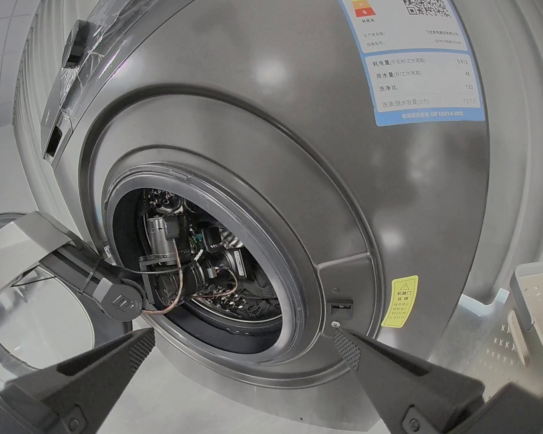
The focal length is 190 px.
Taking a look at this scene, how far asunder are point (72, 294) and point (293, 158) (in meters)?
0.444

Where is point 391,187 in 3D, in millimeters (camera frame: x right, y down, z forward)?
(69, -18, 103)

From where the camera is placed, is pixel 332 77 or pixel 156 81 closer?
pixel 332 77

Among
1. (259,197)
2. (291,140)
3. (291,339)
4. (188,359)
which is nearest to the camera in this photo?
(291,140)

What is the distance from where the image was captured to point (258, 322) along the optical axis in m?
0.326

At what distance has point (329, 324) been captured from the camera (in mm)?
169

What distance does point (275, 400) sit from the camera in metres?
0.300

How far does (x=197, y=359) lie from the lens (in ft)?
1.087

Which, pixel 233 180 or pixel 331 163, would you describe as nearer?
pixel 331 163

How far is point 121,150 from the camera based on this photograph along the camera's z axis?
16.6 cm

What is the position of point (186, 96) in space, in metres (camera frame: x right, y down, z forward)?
(-0.058, -0.089, 0.118)

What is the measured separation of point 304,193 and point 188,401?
0.712 m

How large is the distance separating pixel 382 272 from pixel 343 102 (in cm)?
11.2

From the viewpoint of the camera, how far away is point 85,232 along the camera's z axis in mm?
285

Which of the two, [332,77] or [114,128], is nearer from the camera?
[332,77]

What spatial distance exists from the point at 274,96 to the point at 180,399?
30.75 inches

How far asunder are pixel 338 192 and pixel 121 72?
0.204 metres

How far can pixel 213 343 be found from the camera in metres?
0.300

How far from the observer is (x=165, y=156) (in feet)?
0.500

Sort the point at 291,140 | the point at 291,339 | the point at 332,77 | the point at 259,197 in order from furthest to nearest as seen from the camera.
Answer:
the point at 291,339 → the point at 259,197 → the point at 291,140 → the point at 332,77

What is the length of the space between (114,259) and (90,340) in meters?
0.203

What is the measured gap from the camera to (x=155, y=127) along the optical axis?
14.0 centimetres

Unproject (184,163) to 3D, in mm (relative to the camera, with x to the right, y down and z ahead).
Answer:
(-72, -47, 150)
